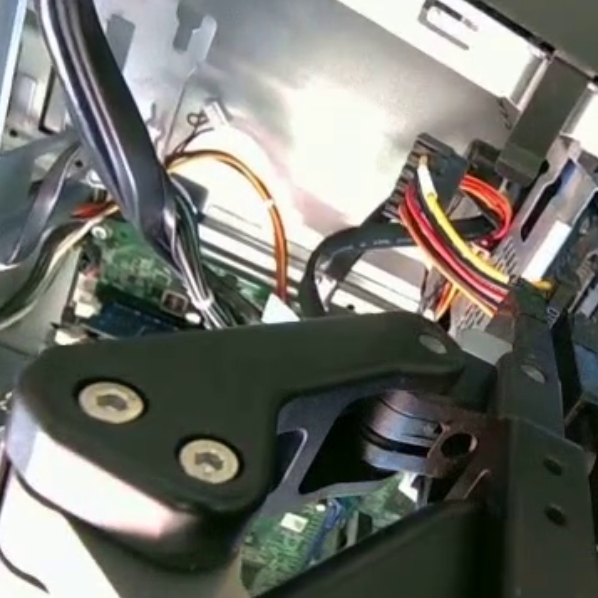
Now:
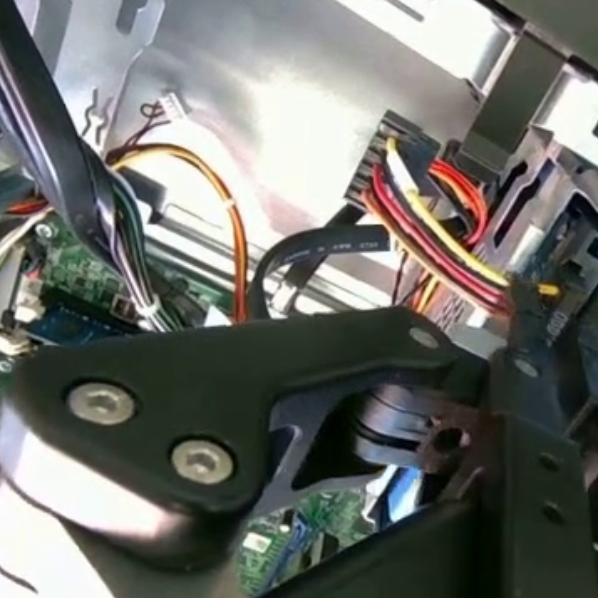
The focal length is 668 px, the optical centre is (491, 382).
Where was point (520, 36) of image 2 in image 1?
[551, 60]
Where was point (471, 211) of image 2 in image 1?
[495, 211]
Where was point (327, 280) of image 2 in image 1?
[363, 275]
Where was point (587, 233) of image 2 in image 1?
out of view
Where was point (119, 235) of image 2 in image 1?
[179, 236]
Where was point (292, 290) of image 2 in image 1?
[332, 285]
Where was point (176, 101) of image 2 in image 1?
[219, 109]
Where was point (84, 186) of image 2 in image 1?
[155, 195]
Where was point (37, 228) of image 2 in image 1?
[93, 230]
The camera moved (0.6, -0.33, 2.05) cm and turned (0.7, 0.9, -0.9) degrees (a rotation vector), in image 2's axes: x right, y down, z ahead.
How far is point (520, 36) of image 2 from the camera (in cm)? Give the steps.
Match in image 1: (551, 60)
Lens distortion: small
Without the rotation = (551, 60) rotated by (-0.7, -0.9, 0.9) degrees = (545, 71)
Parallax in y = 71 - 36 = 35 px
Pixels from centre = 71 - 382 = -311 px
Depth = (focal length * move down - pixels from centre * move ahead) / parallax = (668 * (-0.33) - (-311) * 2.05) / 35 = (-220.44 - (-637.55)) / 35 = 417.11 / 35 = 11.9 cm
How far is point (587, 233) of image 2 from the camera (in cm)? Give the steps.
Match in image 1: out of view, so can't triangulate
Depth by eye ~ 15.1 cm
